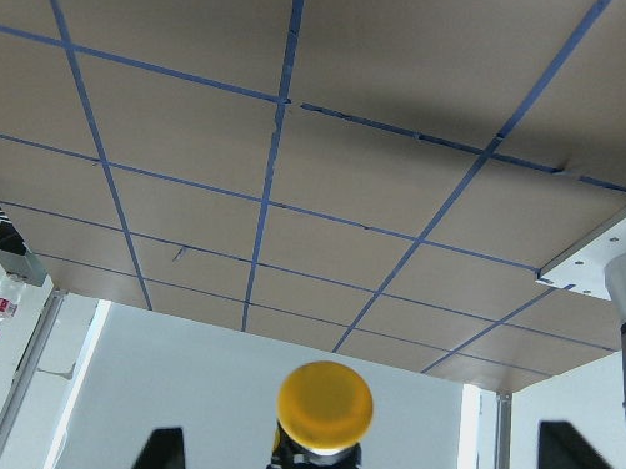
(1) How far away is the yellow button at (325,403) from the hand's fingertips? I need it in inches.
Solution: Roughly 5 in.
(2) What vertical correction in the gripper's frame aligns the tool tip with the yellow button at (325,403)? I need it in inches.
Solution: 2 in down.
